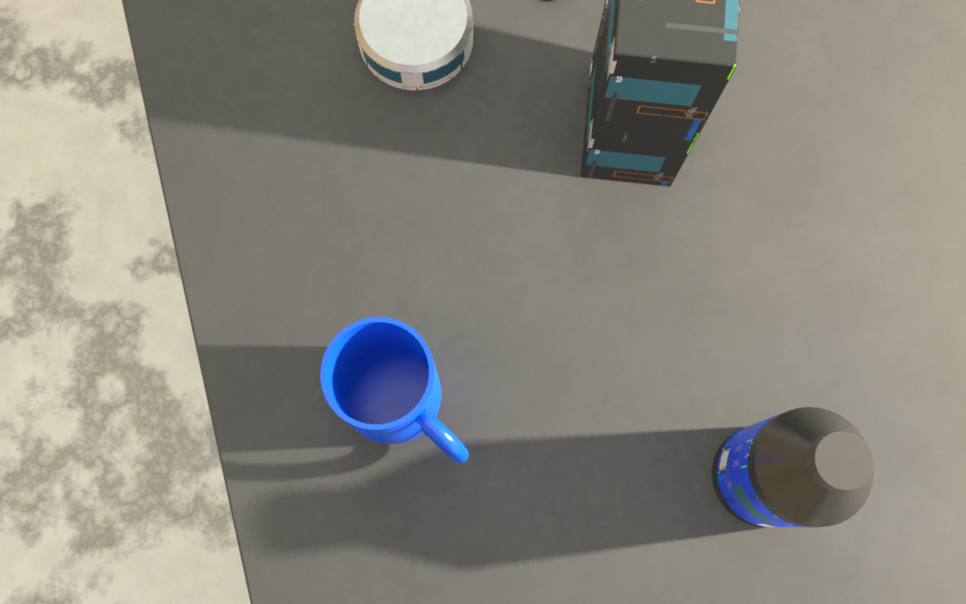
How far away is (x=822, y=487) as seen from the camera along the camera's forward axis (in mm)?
489

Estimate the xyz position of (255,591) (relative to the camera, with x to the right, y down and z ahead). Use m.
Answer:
(-0.147, 0.187, 0.598)

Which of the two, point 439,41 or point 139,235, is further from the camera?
point 139,235

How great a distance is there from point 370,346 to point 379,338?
1.8 centimetres

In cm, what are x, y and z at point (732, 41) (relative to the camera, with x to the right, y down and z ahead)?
(13.3, -13.9, 49.4)

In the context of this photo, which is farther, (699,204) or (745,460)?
(699,204)

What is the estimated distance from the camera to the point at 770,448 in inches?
20.20

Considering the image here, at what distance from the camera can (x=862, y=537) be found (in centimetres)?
60.7

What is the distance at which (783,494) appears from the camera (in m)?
0.506

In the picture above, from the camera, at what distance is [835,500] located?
0.495 meters

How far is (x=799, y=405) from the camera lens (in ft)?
2.058

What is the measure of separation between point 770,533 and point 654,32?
332mm

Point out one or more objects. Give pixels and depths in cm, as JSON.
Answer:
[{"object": "bottle", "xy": [794, 470], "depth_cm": 49.8}, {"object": "can", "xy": [414, 40], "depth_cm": 65.4}]

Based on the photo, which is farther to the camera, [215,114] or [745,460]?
[215,114]

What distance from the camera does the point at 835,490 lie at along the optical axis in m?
0.481

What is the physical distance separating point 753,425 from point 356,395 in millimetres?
259

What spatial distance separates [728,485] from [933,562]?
0.503ft

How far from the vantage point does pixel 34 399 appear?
4.349ft
